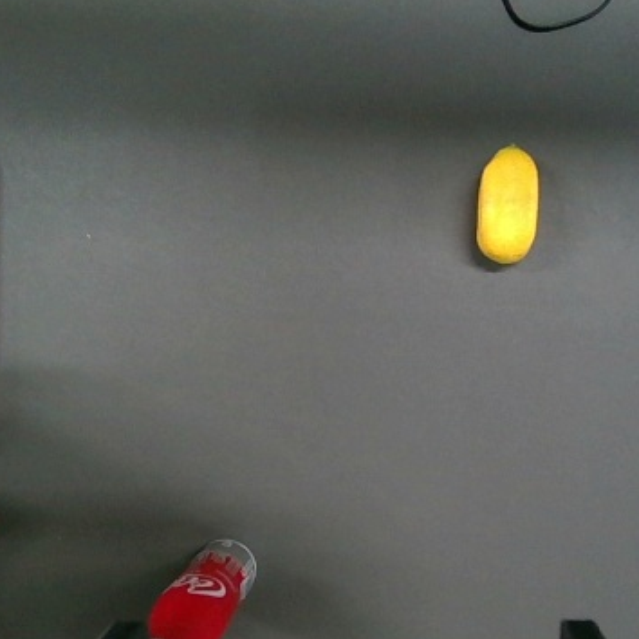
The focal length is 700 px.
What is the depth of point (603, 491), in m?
0.59
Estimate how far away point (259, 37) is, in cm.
55.4
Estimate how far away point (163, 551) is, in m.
0.60
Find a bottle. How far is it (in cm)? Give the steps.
Position in the image: (192, 612)
Edge pixels: (166, 589), (220, 637)
Apparent size = sqrt((220 - 166)^2 + (637 - 589)^2) = 72 px
Real size ≈ 5.2 cm
Depth = focal length * real size / apparent size = 700 * 5.2 / 72 = 50.6 cm
